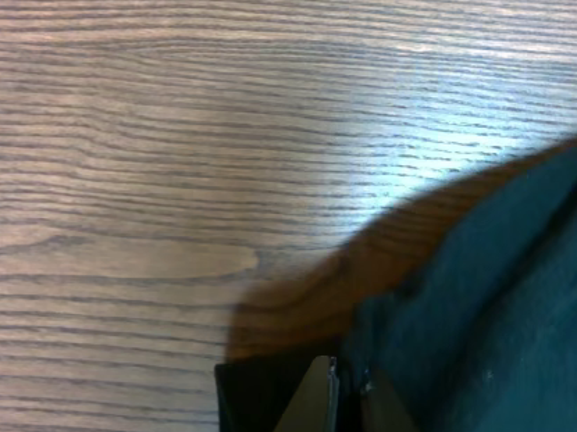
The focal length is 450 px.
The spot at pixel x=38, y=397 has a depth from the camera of 0.21 m.
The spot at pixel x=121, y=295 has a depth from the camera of 0.20 m.
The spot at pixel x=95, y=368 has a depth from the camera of 0.20 m.
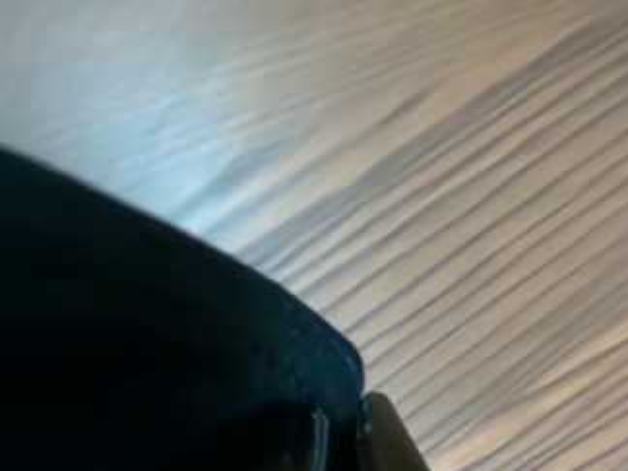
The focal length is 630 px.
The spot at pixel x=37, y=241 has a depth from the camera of 0.19 m.
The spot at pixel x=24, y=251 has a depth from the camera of 0.19 m.
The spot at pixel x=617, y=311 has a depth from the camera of 0.26 m.
